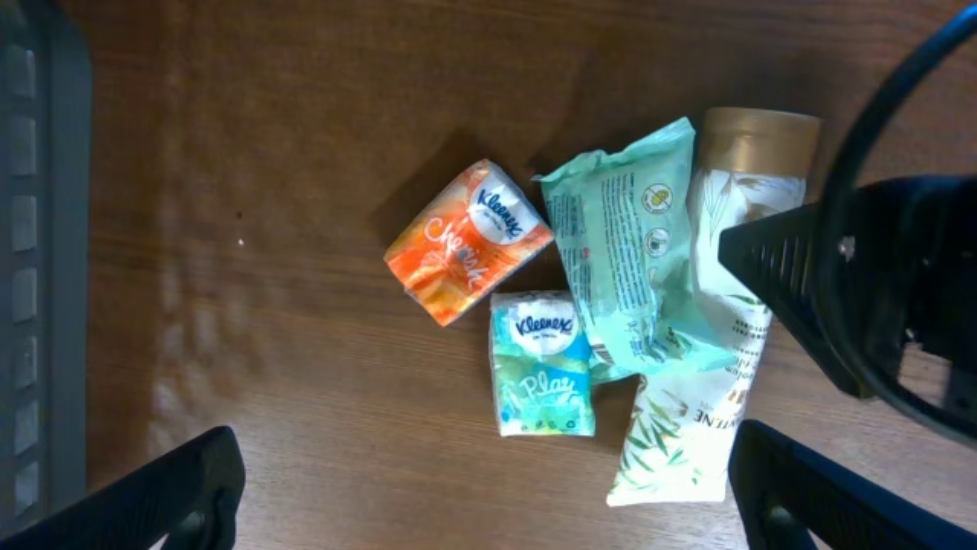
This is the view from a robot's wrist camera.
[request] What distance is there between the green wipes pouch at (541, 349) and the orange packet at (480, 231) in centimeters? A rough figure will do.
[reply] 7 cm
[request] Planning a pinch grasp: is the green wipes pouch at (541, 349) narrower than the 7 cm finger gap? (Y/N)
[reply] Y
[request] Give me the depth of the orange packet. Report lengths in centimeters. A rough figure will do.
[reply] 25 cm
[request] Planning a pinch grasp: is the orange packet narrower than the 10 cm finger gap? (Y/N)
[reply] Y
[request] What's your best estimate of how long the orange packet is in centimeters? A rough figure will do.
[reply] 8 cm
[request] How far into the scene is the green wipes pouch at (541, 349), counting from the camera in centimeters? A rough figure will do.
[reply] 25 cm
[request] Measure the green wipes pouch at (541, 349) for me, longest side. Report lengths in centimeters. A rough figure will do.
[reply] 8 cm
